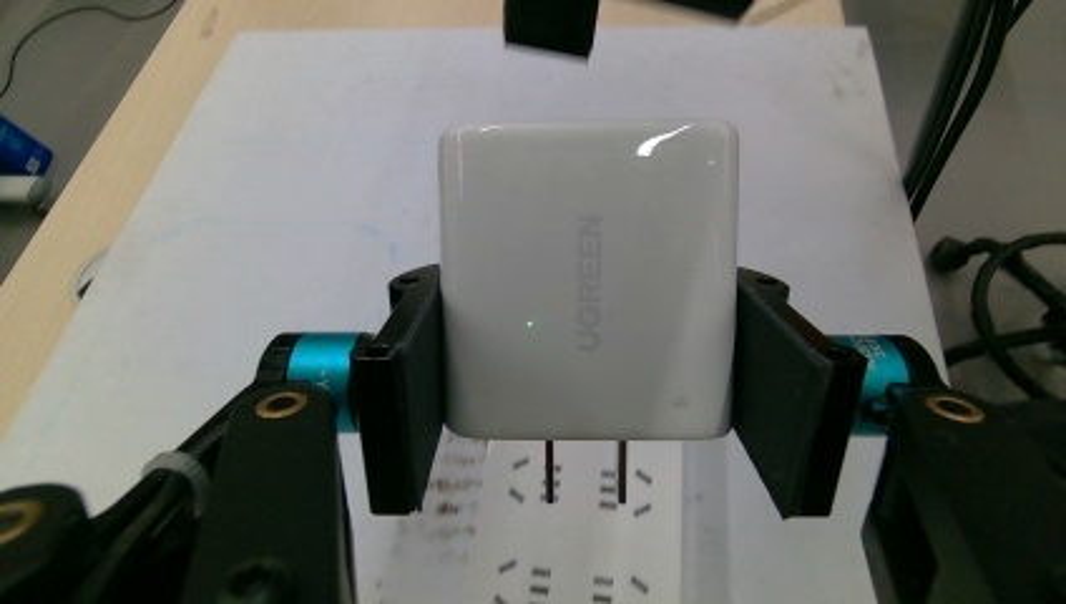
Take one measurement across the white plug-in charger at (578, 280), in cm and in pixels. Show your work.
Physical size ~ 4.6 cm
Edge pixels: (443, 280), (735, 280)
Apparent size = 735 - 443 = 292 px
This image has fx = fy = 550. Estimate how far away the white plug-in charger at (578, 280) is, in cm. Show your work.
Depth = focal length * physical size / apparent size = 550 * 4.6 / 292 = 8.7 cm
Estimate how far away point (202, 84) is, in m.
0.440
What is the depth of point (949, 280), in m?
1.133
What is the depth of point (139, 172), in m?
0.403
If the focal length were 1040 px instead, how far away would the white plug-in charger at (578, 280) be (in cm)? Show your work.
Depth = focal length * physical size / apparent size = 1040 * 4.6 / 292 = 16.4 cm
